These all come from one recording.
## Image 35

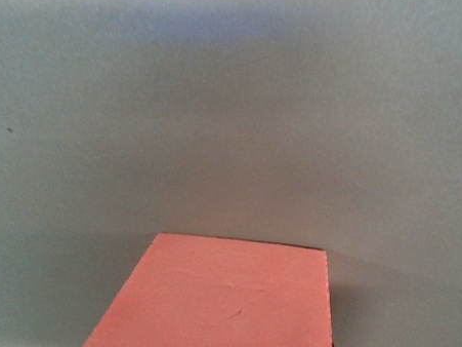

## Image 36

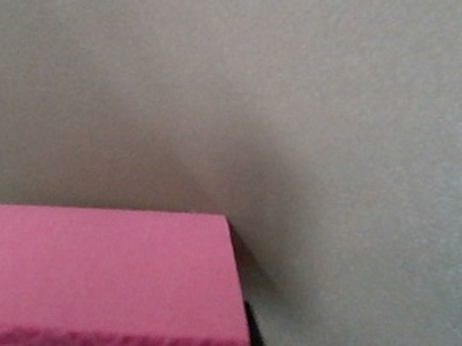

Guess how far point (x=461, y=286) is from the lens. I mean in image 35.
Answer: It's 13.5 centimeters away.
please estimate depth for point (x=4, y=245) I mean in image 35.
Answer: 16.3 centimeters or so.
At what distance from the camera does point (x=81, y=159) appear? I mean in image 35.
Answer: That's 14.1 centimeters.
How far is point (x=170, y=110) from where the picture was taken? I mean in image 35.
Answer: It's roughly 12.7 centimeters from the lens.
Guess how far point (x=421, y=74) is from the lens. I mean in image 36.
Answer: I'd say 14.4 centimeters.
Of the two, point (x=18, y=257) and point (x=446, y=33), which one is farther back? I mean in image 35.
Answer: I think point (x=18, y=257).
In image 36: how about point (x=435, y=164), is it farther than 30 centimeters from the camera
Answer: No
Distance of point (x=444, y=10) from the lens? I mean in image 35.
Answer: 10.3 centimeters.
